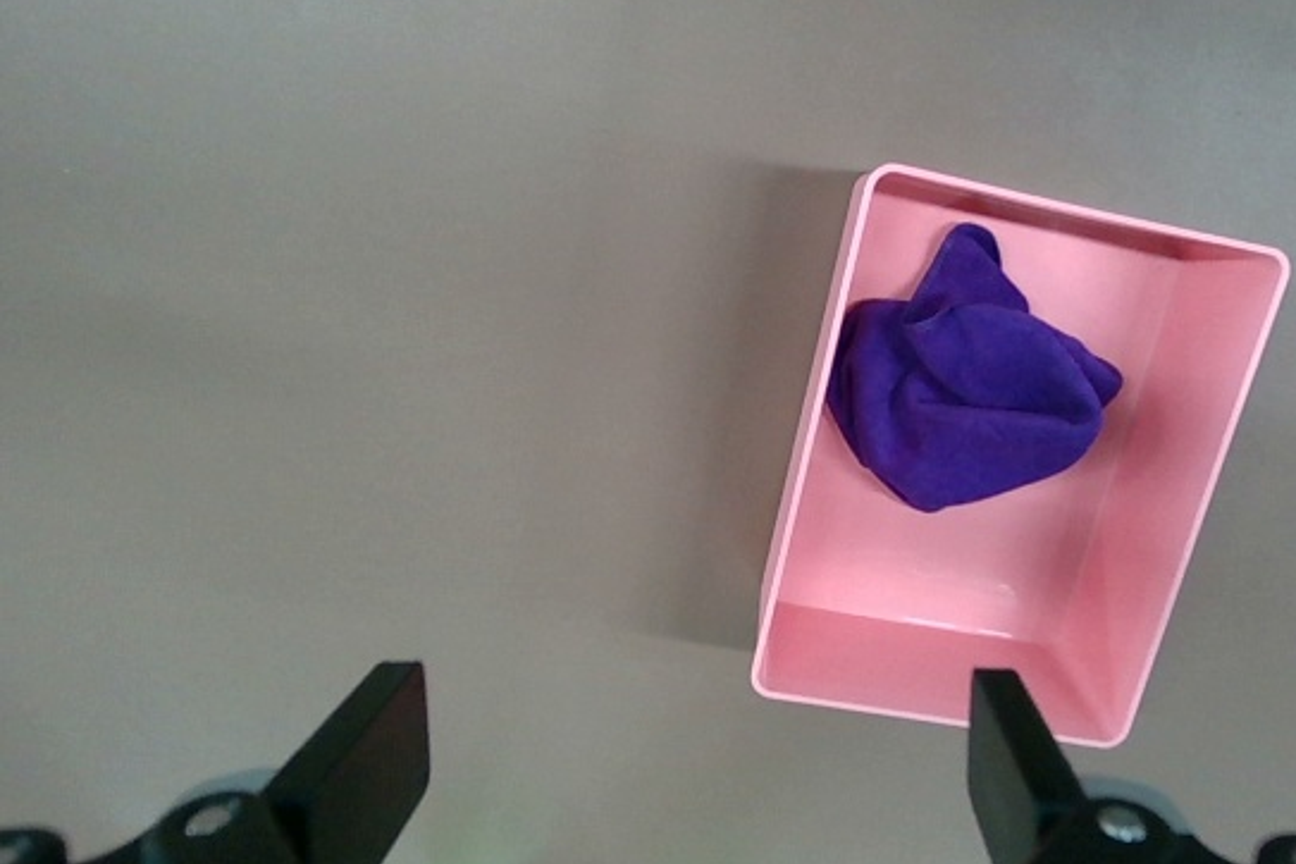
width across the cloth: 14.1 centimeters
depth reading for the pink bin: 65.3 centimeters
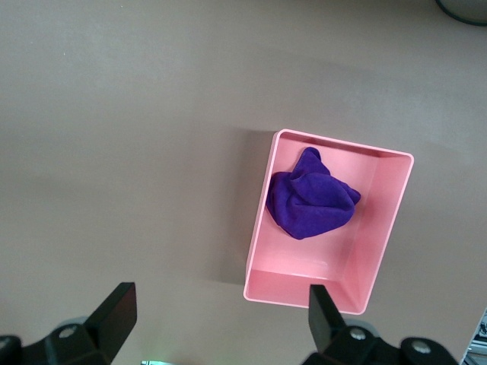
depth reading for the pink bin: 64.6 centimeters
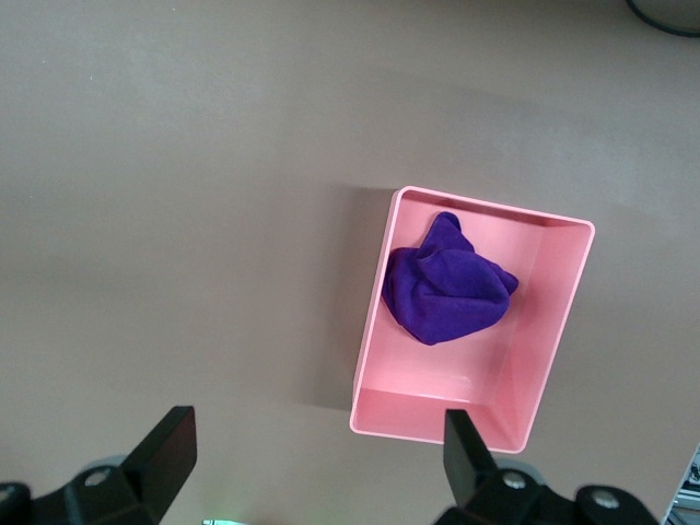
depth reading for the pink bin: 64.4 centimeters
